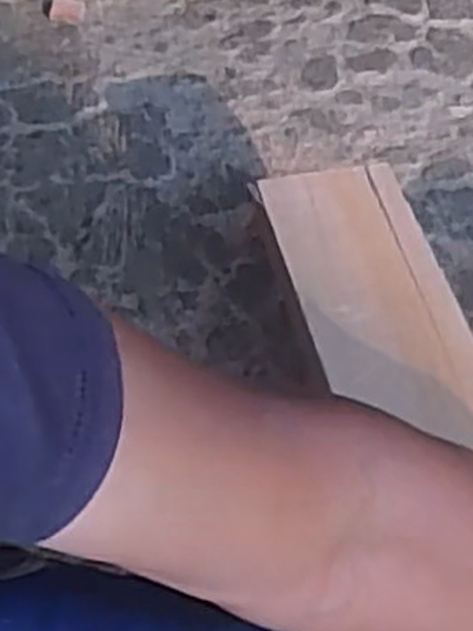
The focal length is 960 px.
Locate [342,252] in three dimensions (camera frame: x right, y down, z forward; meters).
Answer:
(0.088, -0.053, 0.788)

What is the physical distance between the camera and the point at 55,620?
17.66 inches

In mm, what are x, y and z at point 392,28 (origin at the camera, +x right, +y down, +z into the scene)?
(206, -379, 1227)

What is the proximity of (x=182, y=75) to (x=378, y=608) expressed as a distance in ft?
2.999

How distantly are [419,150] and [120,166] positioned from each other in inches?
13.51

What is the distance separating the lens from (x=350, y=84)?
115.8 cm

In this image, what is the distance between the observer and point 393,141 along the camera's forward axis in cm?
110.0

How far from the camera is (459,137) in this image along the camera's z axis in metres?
1.100

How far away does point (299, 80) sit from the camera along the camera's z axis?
1.160 metres

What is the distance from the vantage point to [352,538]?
1.123 ft

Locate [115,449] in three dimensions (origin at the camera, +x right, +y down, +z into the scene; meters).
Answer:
(-0.034, 0.037, 0.276)

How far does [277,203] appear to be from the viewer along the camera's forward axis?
81.8 centimetres

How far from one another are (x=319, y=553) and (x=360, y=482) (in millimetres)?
27

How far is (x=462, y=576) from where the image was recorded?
366 mm

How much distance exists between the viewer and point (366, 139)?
3.619ft

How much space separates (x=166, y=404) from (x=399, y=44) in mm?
1003

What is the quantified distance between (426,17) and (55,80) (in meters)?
0.495
